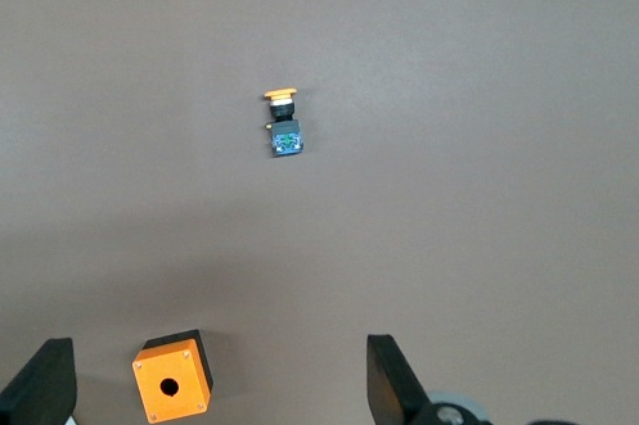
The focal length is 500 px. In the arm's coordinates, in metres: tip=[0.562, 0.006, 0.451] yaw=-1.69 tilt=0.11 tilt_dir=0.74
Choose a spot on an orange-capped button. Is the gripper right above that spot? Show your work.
Orange-capped button: pixel (283, 123)
Going straight down, the gripper lands at: (272, 196)
Gap right in the image ~ 0.016 m
Gap up in the image ~ 0.088 m
Image right, in the arm's axes = (cos(yaw), sin(yaw)) = (cos(-1.69), sin(-1.69)) = (-0.119, -0.993)
Image up, in the arm's axes = (-sin(yaw), cos(yaw)) = (0.993, -0.119)
Move = gap right * image right + gap up * image up = 0.016 * (-0.119, -0.993) + 0.088 * (0.993, -0.119) = (0.085, -0.026) m
Target = tip + move = (0.562, 0.006) + (0.085, -0.026) = (0.647, -0.020) m
Length of the move = sqrt(0.085**2 + (-0.026)**2) = 0.089 m
Lined up (within 0.02 m)? 0.089 >= 0.02, so no
